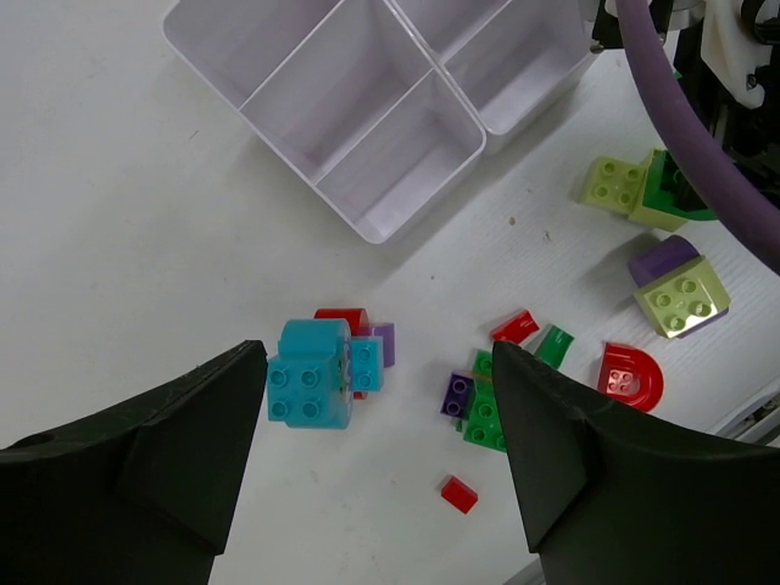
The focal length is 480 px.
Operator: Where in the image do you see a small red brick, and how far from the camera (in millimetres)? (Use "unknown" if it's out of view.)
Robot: (460, 494), 362 millimetres
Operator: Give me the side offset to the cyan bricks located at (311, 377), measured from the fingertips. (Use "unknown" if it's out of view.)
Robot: The left-right offset of the cyan bricks located at (311, 377) with respect to the end effector is 35 millimetres left.
